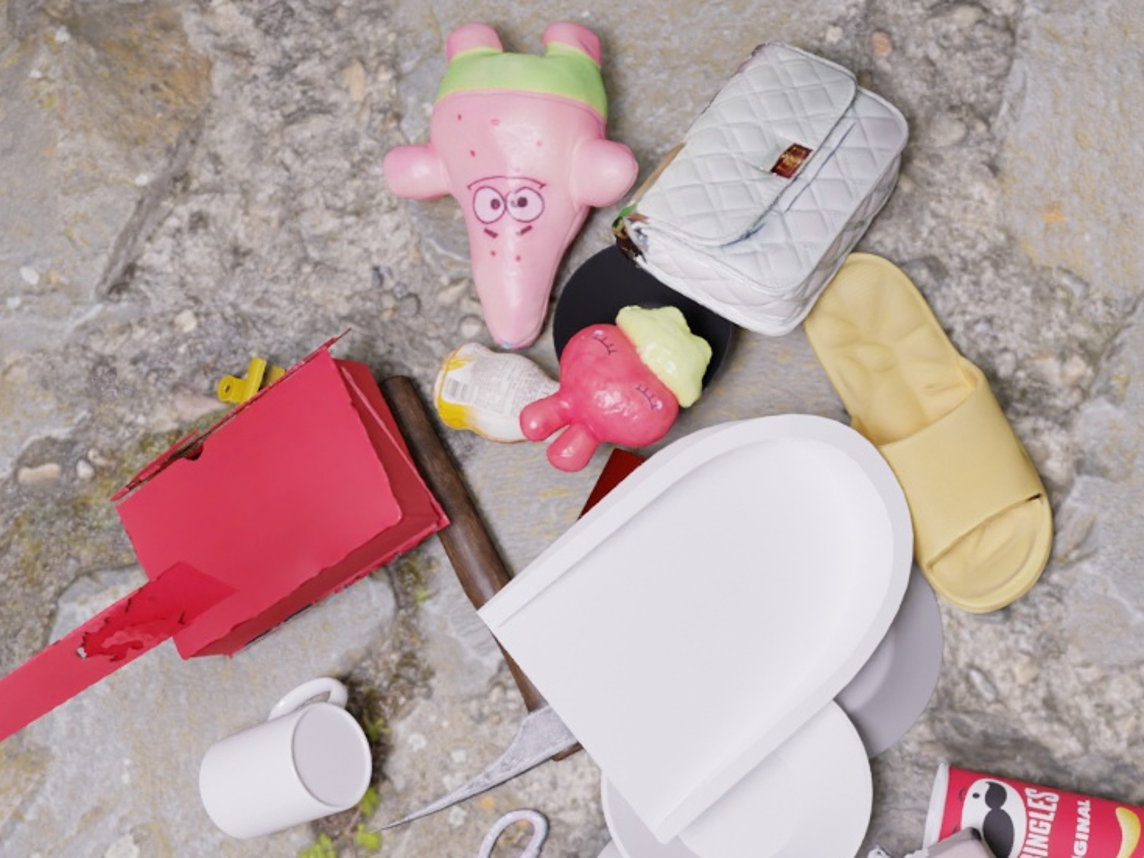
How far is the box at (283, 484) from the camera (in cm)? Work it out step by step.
Edge pixels: (147, 576), (400, 429)
Actual span ≈ 22.4 cm
Span in pixels = √((400 - 147)² + (576 - 429)²) = 293 px
Focal length ≈ 1430 px
Distance from the camera = focal length × actual span / span in pixels = 1430 × 22.4 / 293 = 109.3 cm
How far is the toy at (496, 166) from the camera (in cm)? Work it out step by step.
Edge pixels: (572, 22), (510, 349)
Actual span ≈ 23.5 cm
Span in pixels = √((572 - 510)² + (349 - 22)²) = 333 px
Distance from the camera = focal length × actual span / span in pixels = 1430 × 23.5 / 333 = 100.9 cm
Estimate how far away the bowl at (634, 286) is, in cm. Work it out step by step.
Edge pixels: (558, 296), (735, 334)
Actual span ≈ 12.7 cm
Span in pixels = √((735 - 558)² + (334 - 296)²) = 181 px
Distance from the camera = focal length × actual span / span in pixels = 1430 × 12.7 / 181 = 100.3 cm
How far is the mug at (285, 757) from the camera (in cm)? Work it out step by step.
Edge pixels: (200, 797), (364, 731)
Actual span ≈ 12.2 cm
Span in pixels = √((364 - 200)² + (797 - 731)²) = 177 px
Distance from the camera = focal length × actual span / span in pixels = 1430 × 12.2 / 177 = 98.6 cm
